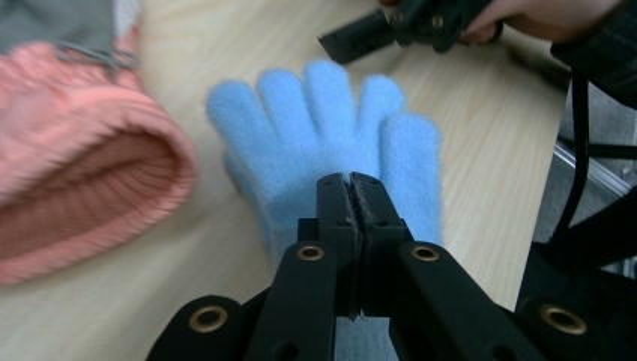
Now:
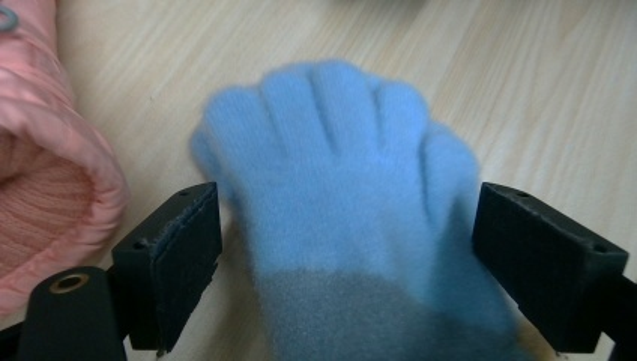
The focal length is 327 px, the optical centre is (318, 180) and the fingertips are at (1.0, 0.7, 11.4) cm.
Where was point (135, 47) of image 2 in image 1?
[186, 80]
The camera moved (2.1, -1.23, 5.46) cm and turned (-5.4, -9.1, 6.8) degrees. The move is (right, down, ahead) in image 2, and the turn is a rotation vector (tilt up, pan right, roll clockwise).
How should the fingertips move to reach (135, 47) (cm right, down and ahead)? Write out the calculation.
In image 1: (186, 80)
Lens distortion: small
Corrected for the turn = (186, 80) rotated by (5.4, 9.1, -6.8) degrees = (228, 65)
Parallax in x = 228 − 135 = 93 px
Pixels from centre = 228 − 318 = -90 px
Depth = (focal length × move right − pixels from centre × move ahead) ÷ parallax = (327 × 2.1 − (-90) × 5.46) ÷ 93 = (686.7 − (-491.4)) ÷ 93 = 1178.1 ÷ 93 = 12.7 cm
Right of the camera = (x − centre x) × depth ÷ focal length = (135 − 318) × 12.7 ÷ 327 = -7.1 cm
Down from the camera = (y − centre y) × depth ÷ focal length = (47 − 180) × 12.7 ÷ 327 = -5.2 cm
Offset = (right, down, depth) − fingertips = (-7.1, -5.2, 12.7) − (1.0, 0.7, 11.4) = (-8.1, -5.9, 1.3) cm
Between the fingers? no
